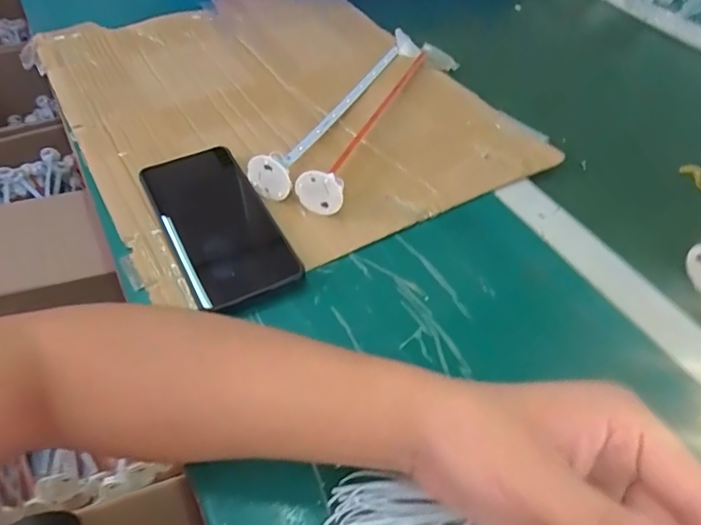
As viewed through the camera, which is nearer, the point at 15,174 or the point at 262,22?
the point at 262,22

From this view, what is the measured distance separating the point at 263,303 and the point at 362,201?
0.405ft

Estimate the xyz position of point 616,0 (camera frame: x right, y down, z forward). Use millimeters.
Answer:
(375, -369, 742)

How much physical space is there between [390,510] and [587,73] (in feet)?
2.813

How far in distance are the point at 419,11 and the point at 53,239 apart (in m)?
0.740

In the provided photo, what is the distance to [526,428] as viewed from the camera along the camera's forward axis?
0.209 metres

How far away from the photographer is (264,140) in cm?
50.5

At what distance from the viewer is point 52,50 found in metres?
0.531

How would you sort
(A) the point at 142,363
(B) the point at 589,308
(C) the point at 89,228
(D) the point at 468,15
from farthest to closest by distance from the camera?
(C) the point at 89,228 > (D) the point at 468,15 > (B) the point at 589,308 > (A) the point at 142,363

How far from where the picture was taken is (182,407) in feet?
0.797

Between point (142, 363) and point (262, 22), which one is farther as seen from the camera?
point (262, 22)

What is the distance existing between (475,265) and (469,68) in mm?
583

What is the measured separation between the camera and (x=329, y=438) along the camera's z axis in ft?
0.784

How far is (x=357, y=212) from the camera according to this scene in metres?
0.421

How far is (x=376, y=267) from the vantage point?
0.390m

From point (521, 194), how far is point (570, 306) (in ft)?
0.370

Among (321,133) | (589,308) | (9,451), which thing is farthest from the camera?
(321,133)

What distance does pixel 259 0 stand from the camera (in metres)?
0.667

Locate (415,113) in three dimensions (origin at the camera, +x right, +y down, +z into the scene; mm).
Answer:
(64, -145, 513)

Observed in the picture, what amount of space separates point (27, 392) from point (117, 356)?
5.0 cm

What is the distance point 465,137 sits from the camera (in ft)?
1.613

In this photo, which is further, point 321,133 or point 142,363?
point 321,133

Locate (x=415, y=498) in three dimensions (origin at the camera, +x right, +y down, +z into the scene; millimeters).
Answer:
(34, 125, 278)
